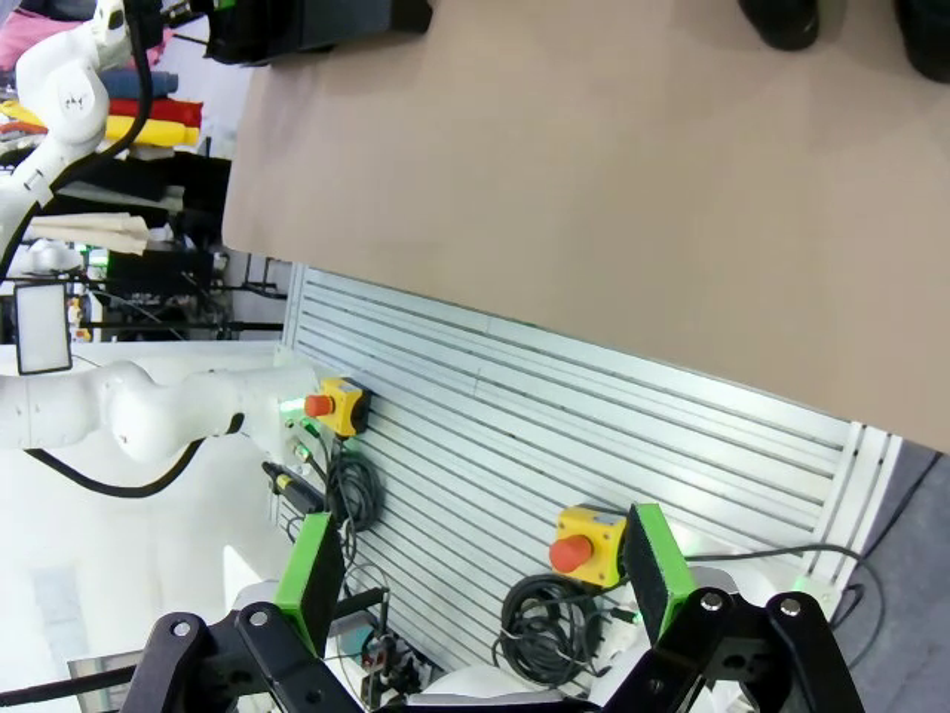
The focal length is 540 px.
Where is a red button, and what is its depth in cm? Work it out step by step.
Pixel: (569, 553)
Endpoints: (551, 560), (591, 546)
Span in pixels = sqrt((591 - 551)**2 + (560 - 546)**2) = 42 px
Physical span ~ 4.5 cm
Distance from the camera = focal length * physical span / span in pixels = 540 * 4.5 / 42 = 57.9 cm
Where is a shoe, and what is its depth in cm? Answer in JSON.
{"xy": [787, 23], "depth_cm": 30.5}
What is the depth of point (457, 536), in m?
0.790
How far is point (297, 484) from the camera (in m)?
1.022
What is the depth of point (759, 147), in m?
0.372
